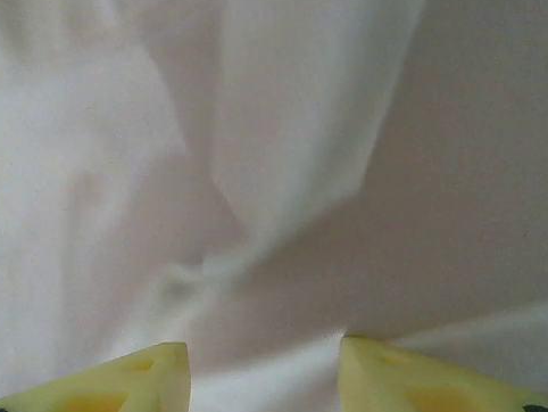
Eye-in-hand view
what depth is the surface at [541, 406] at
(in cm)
6.5
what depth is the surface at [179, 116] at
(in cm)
10.2
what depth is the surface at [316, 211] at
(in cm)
9.5
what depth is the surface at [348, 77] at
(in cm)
8.7
